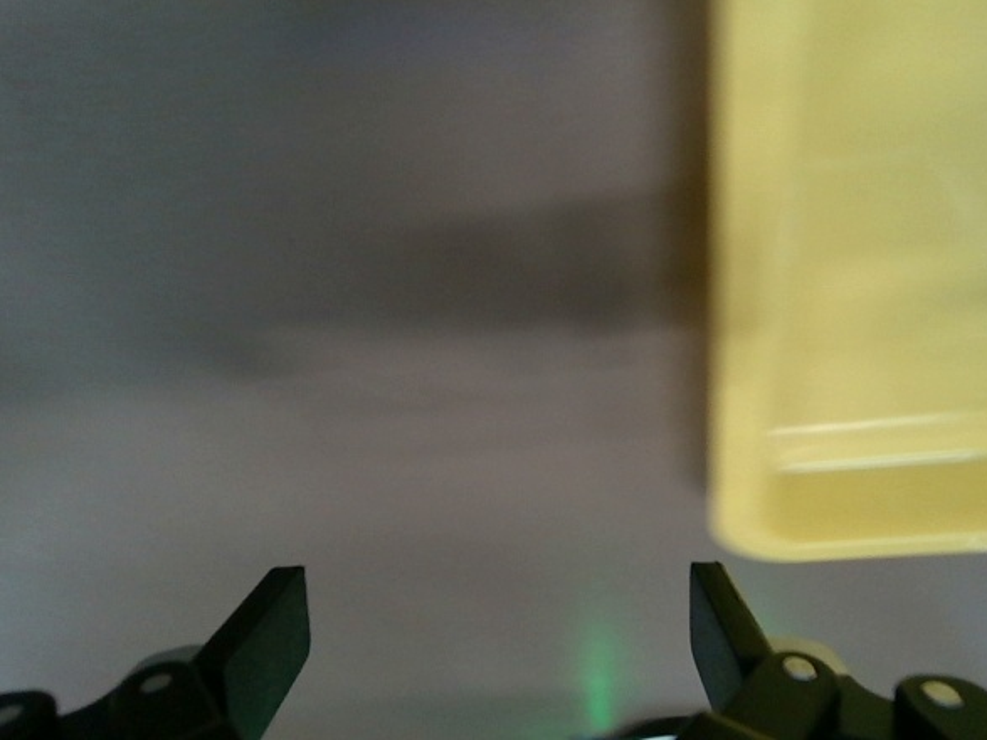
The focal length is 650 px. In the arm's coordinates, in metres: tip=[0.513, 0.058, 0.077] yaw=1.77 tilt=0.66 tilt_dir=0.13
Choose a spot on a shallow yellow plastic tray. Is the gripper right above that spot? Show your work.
Shallow yellow plastic tray: at (895, 332)
Going straight down, the gripper lands at: (517, 353)
Error right in the image: about 0.124 m
Error up in the image: about 0.011 m
Image right, in the arm's axes = (cos(yaw), sin(yaw)) = (cos(1.77), sin(1.77)) = (-0.198, 0.980)
Image up, in the arm's axes = (-sin(yaw), cos(yaw)) = (-0.980, -0.198)
Move = error right * image right + error up * image up = 0.124 * (-0.198, 0.980) + 0.011 * (-0.980, -0.198) = (-0.035, 0.119) m
Target = tip + move = (0.513, 0.058) + (-0.035, 0.119) = (0.478, 0.177) m
Distance to move = sqrt((-0.035)^2 + 0.119^2) = 0.124 m
Lined up (within 0.02 m)? 0.124 >= 0.02, so no
